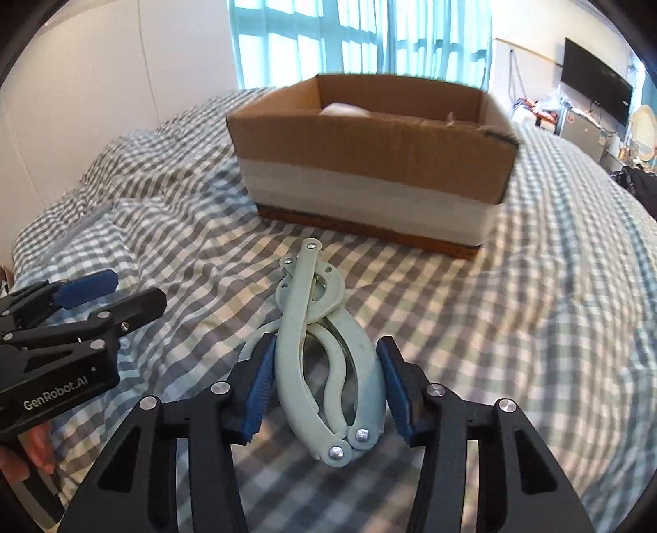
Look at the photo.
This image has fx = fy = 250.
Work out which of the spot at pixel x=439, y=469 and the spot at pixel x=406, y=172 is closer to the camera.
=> The spot at pixel x=439, y=469.
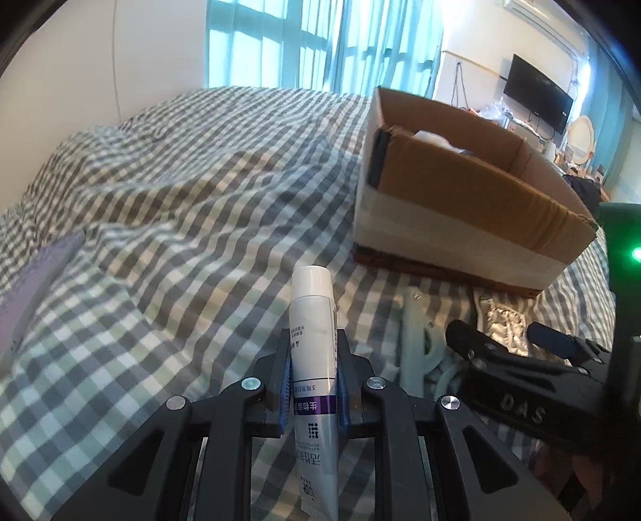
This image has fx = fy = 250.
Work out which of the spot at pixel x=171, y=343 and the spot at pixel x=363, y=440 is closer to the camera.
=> The spot at pixel x=363, y=440.
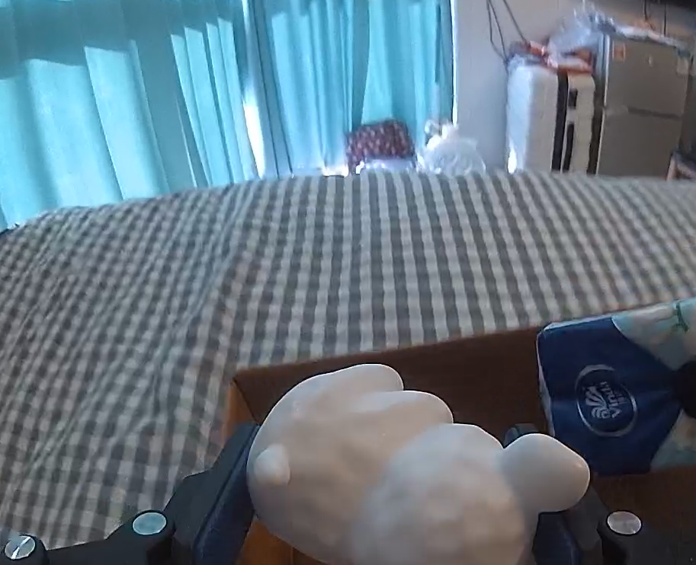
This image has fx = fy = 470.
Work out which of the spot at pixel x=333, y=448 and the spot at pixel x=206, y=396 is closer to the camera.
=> The spot at pixel x=333, y=448.
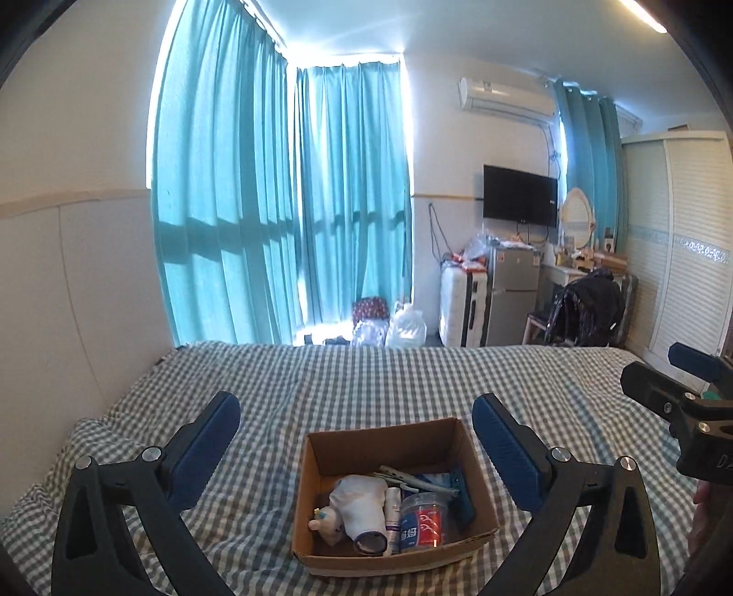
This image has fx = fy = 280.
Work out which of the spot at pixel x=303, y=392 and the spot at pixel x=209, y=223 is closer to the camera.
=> The spot at pixel x=303, y=392.
